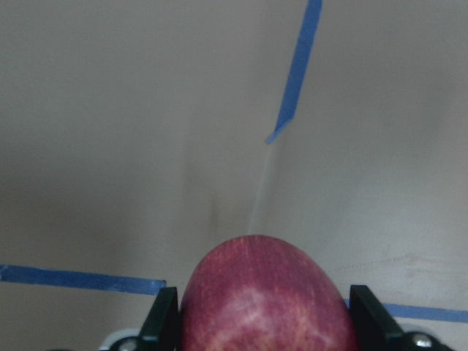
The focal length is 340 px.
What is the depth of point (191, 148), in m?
0.20
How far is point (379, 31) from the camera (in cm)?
21.0
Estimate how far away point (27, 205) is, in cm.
18.4
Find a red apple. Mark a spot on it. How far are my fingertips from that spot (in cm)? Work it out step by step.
Where the fingertips would meet: pixel (262, 298), depth ≈ 16.0 cm
Red apple: pixel (257, 294), depth ≈ 11.6 cm
Forward = object depth - fingertip depth = 11.6 - 16.0 = -4.4 cm
Right of the fingertips ≈ -0.5 cm
Down from the fingertips ≈ -1.7 cm
Distance = √(forward² + right² + down²) = √((-4.4)² + (-0.5)² + (-1.7)²) = 4.7 cm
